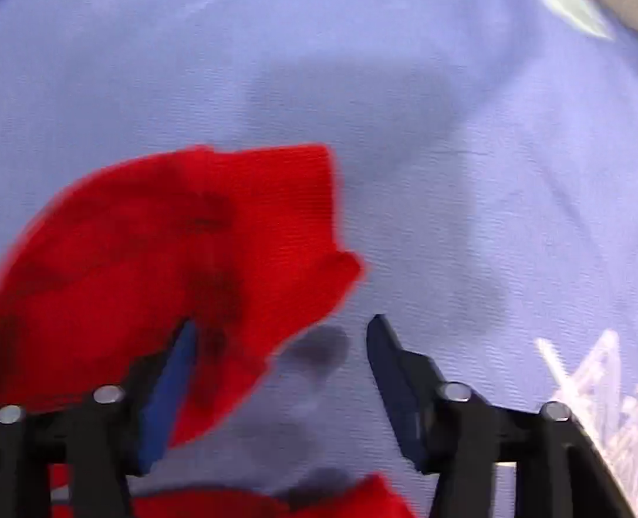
Q: Tell me how far into the scene the blue bedsheet at pixel (289, 24) sits, measured from the camera.
A: about 155 mm
Q: From the viewpoint of this shot, is pixel (461, 284) under 80 mm away?
A: no
Q: Work out how far pixel (58, 253) is from the camera's viewpoint.
A: about 129 mm
Q: Does pixel (269, 403) fall at a range of less than 320 mm from the camera?
A: yes
Q: From this vantage point, how far off is pixel (505, 21)?
A: about 159 mm
Q: Could you check if pixel (297, 41) is closer to the camera than 280 mm?
A: yes
